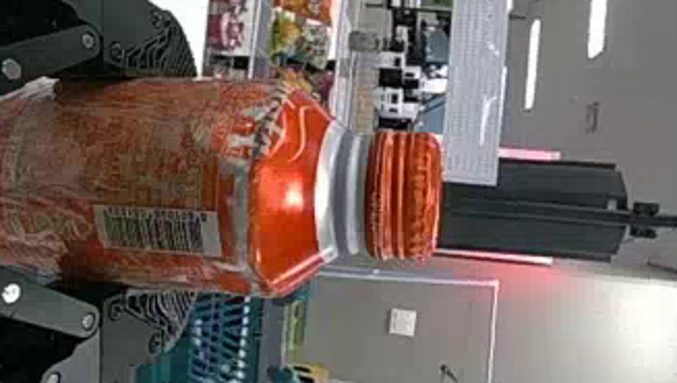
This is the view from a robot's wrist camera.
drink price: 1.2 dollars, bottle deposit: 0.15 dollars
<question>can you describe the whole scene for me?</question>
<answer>a gripper with black fingers is holding an orange bottle with a matching cap and a barcode on its side, and the view is turned sideways. behind it there are shelves with colorful packages, a teal basket-like thing and a tall dark object with a reddish glow around it. the room has pale walls and bright lights.</answer>
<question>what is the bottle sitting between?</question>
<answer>it's between the black fingers of a gripper.</answer>
<question>depth from camera for the orange bottle seen at 143,179
Use centimeters.</question>
<answer>Around 12.6 centimetres.</answer>
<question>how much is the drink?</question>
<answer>1.2 dollars</answer>
<question>what depth is point 116,274 at
Use centimeters.</question>
<answer>Estimated at 14.0 centimetres.</answer>
<question>How do point 129,77 and point 468,326 compare, which is closer to the camera?</question>
<answer>Point 129,77.</answer>
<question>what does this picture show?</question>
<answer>a sideways close-up of an orange bottle held by a black gripper in a room with stocked shelves.</answer>
